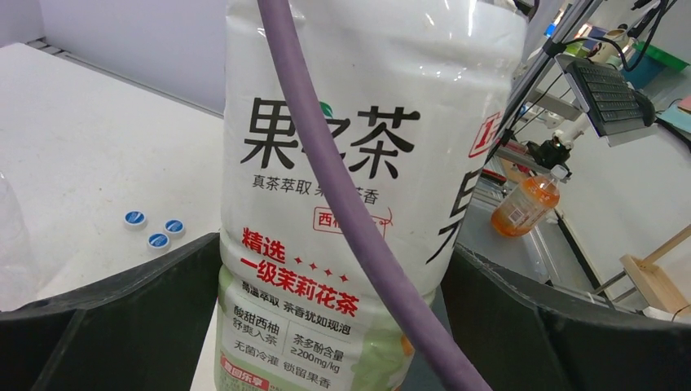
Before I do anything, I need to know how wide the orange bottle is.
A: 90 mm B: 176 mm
A
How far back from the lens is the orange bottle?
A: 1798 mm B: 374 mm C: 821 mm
C
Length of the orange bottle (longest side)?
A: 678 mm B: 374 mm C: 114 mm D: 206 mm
D
